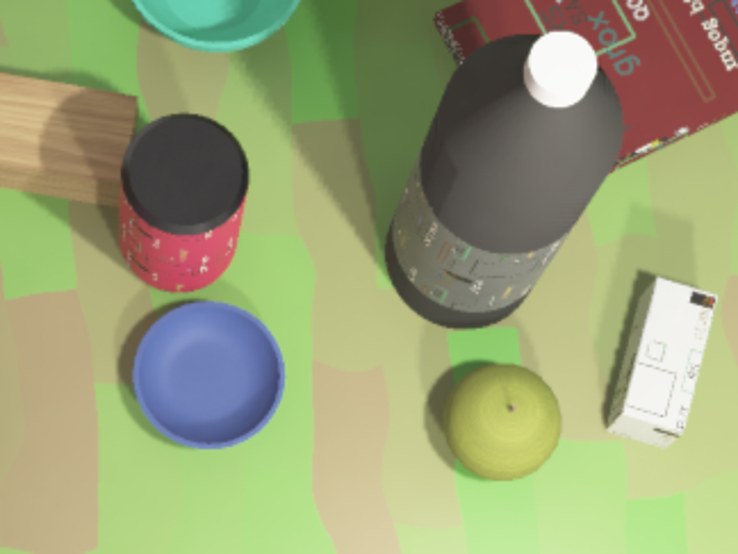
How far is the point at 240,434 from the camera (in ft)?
4.291

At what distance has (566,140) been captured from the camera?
1.099 meters

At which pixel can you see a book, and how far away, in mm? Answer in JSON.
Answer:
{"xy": [652, 21], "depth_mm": 1402}

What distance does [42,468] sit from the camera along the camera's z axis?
1.306 meters

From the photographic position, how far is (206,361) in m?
1.327

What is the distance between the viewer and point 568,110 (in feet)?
3.554

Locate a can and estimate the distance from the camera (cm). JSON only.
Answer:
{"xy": [181, 201], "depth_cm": 122.7}

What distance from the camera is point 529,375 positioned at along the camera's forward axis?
51.09 inches

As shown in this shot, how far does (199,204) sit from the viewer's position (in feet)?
4.026
